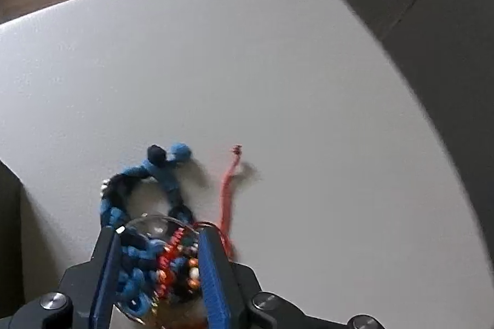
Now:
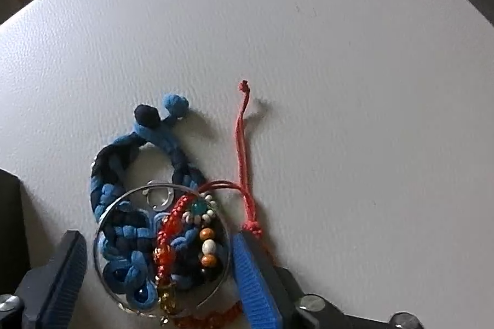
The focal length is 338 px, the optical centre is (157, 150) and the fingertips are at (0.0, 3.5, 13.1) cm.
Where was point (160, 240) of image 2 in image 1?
[162, 264]
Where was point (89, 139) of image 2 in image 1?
[94, 161]
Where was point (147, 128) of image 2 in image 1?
[155, 166]
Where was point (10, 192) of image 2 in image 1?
[14, 194]
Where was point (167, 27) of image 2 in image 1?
[177, 78]
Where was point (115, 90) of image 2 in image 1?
[121, 122]
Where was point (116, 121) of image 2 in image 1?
[121, 151]
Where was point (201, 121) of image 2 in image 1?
[198, 170]
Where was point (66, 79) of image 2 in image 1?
[76, 98]
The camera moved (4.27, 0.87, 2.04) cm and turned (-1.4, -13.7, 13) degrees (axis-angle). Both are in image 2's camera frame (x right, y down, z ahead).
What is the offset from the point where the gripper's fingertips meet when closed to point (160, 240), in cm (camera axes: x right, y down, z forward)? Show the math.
Match in image 1: (162, 264)
Lens distortion: small
Without the rotation = (162, 264) rotated by (1.4, 13.7, -13) degrees = (270, 246)
Disparity in x = 270 − 160 = 110 px
Pixels from centre = 270 − 157 = 113 px
Depth = (focal length × move right − pixels from centre × move ahead) ÷ disparity = (338 × 4.27 − 113 × 2.04) ÷ 110 = (1443.26 − 230.52) ÷ 110 = 1212.74 ÷ 110 = 11.0 cm
Right of the camera = (x − centre x) × depth ÷ focal length = (160 − 157) × 11.0 ÷ 338 = 0.1 cm
Down from the camera = (y − centre y) × depth ÷ focal length = (240 − 150) × 11.0 ÷ 338 = 2.9 cm
From the fingertips = (right, down, depth) − fingertips = (0.1, 2.9, 11.0) − (0.0, 3.5, 13.1) = (0.1, -0.6, -2.1) cm
Would closing now pinch that exact spot? yes
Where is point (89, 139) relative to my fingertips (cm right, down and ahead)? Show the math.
Match in image 1: (94, 161)
Lens distortion: small
Without the rotation = (94, 161) rotated by (1.4, 13.7, -13) degrees = (178, 157)
Disparity in x = 178 − 89 = 89 px
Pixels from centre = 178 − 157 = 21 px
Depth = (focal length × move right − pixels from centre × move ahead) ÷ disparity = (338 × 4.27 − 21 × 2.04) ÷ 89 = (1443.26 − 42.84) ÷ 89 = 1400.42 ÷ 89 = 15.7 cm
Right of the camera = (x − centre x) × depth ÷ focal length = (89 − 157) × 15.7 ÷ 338 = -3.2 cm
Down from the camera = (y − centre y) × depth ÷ focal length = (139 − 150) × 15.7 ÷ 338 = -0.5 cm
From the fingertips = (right, down, depth) − fingertips = (-3.2, -0.5, 15.7) − (0.0, 3.5, 13.1) = (-3.2, -4.0, 2.6) cm
Would closing now pinch that exact spot? no
